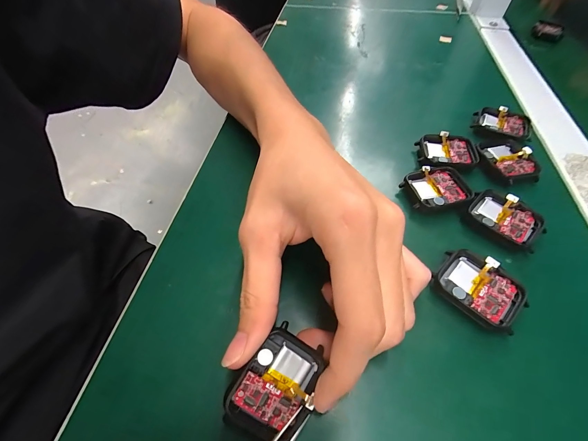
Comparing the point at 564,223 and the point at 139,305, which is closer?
the point at 139,305

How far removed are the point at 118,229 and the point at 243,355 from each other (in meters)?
0.347

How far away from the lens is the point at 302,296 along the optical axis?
0.189m

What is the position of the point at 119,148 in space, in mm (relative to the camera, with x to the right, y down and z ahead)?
(-870, -358, 1377)

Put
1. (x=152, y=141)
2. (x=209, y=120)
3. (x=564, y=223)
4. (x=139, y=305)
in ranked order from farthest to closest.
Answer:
1. (x=209, y=120)
2. (x=152, y=141)
3. (x=564, y=223)
4. (x=139, y=305)

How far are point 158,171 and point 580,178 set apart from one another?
1399mm

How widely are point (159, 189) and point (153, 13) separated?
1078mm

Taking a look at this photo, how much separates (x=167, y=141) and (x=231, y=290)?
145.8 cm

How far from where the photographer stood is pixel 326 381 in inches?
4.80

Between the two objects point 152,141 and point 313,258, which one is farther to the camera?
point 152,141

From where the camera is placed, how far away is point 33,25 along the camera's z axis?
204 millimetres

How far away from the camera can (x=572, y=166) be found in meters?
0.230

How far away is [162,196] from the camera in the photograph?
1212mm

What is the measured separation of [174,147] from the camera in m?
1.401

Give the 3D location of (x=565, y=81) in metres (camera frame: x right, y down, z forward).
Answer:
(0.855, -0.439, 0.867)

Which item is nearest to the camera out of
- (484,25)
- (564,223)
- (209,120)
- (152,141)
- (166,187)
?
(564,223)

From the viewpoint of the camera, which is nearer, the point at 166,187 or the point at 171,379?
the point at 171,379

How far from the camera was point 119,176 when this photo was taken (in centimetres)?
127.7

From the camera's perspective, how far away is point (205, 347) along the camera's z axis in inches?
6.14

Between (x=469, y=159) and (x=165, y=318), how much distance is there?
252mm

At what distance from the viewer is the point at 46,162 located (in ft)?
0.770

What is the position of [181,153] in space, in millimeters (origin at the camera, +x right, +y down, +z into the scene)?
(-564, -333, 1378)

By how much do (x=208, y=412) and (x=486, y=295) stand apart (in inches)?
6.57
